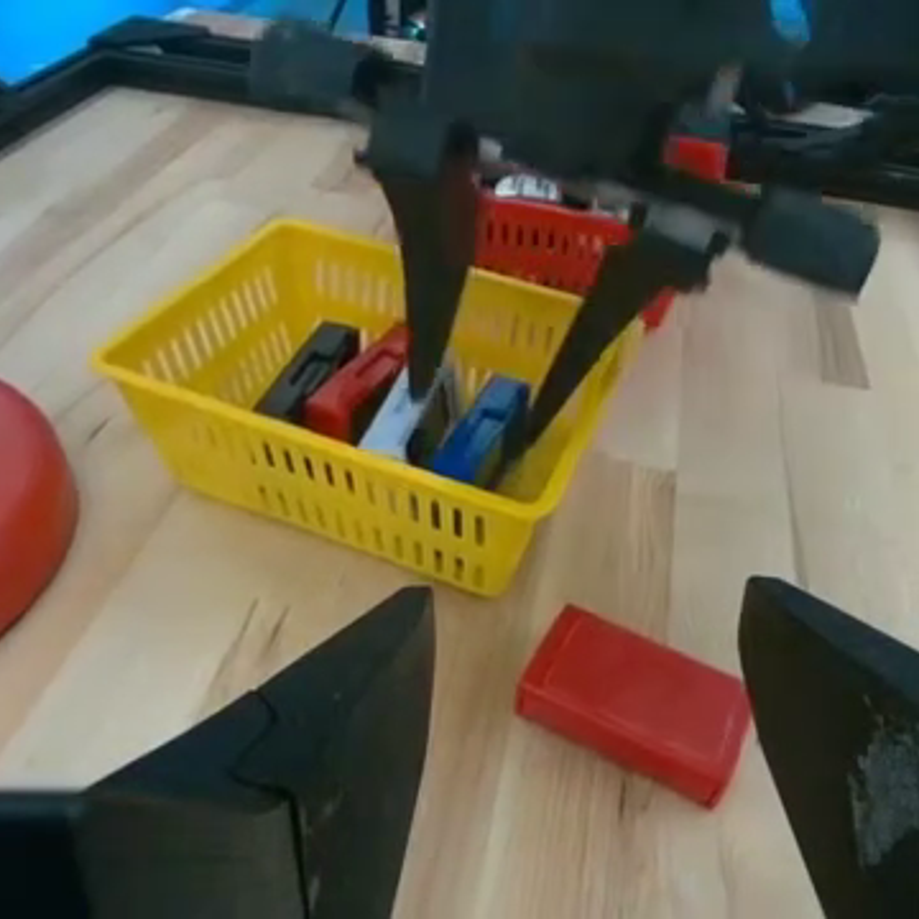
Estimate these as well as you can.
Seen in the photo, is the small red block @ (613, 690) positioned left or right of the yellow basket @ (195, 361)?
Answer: right
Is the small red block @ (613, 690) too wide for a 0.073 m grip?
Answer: no
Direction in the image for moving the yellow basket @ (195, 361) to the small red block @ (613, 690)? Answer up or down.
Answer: down
